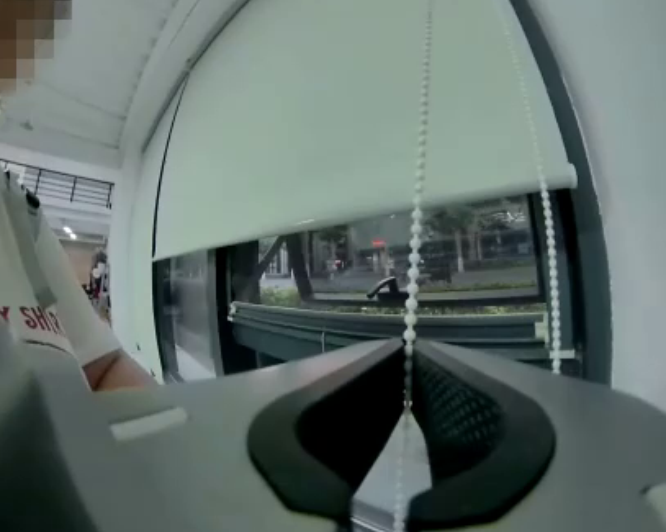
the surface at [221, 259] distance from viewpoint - 76.6 centimeters.
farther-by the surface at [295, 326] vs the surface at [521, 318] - 29.7 centimeters.
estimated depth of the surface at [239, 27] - 81.7 centimeters.
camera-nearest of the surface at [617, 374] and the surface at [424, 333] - The surface at [617, 374].
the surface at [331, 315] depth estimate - 49.5 centimeters.
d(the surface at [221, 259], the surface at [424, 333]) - 63.2 centimeters.
